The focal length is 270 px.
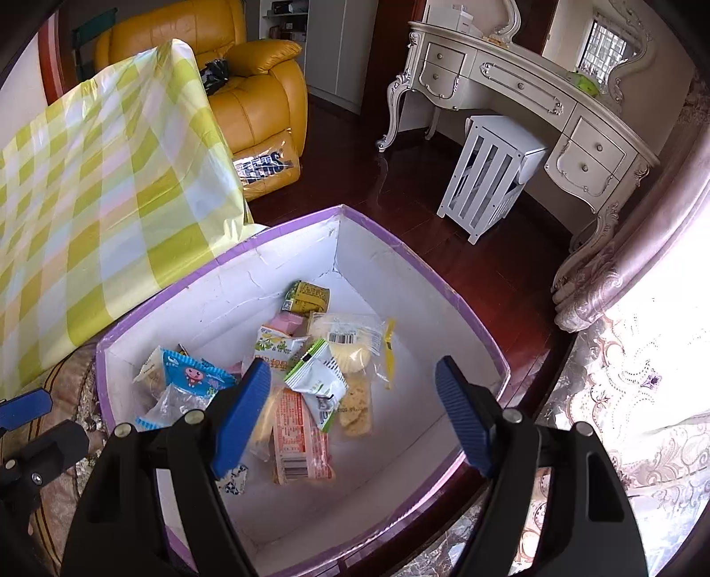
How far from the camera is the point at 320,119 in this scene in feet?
5.29

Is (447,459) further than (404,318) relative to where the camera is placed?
No

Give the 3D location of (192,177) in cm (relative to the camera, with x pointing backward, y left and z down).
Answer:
(-23.3, 17.0, -12.1)

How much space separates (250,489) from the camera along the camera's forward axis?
0.711 feet

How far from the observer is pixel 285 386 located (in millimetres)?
241

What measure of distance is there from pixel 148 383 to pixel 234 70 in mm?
1274

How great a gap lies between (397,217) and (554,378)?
901 millimetres

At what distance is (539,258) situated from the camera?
1.13 meters

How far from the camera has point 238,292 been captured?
284 mm

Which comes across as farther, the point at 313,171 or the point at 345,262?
the point at 313,171

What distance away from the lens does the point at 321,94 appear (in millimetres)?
1778

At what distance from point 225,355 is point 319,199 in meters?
0.98

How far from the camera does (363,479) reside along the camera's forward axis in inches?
9.39

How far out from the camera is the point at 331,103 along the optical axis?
1750 millimetres

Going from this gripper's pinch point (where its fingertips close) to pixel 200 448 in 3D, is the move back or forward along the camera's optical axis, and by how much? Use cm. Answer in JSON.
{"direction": "back", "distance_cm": 7.1}

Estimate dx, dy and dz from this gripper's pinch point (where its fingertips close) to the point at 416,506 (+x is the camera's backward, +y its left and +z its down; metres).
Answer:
(-0.012, -0.042, 0.109)

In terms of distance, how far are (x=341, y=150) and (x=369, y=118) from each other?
0.32 metres

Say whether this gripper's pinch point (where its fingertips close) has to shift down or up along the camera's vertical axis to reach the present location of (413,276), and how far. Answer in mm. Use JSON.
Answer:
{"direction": "up", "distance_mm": 52}

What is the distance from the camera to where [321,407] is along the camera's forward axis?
22.7 centimetres

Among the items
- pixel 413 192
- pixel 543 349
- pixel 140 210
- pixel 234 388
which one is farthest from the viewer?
pixel 413 192

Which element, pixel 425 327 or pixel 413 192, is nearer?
pixel 425 327

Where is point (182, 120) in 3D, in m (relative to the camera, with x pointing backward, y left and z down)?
(-0.217, 0.193, -0.194)

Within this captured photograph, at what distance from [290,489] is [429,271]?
26.1cm

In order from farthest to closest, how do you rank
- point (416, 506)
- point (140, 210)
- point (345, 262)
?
point (345, 262), point (140, 210), point (416, 506)

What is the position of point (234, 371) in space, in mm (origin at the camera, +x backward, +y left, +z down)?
(-261, 126, 83)

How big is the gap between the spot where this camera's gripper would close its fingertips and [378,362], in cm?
14.8

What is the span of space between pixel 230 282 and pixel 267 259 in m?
0.04
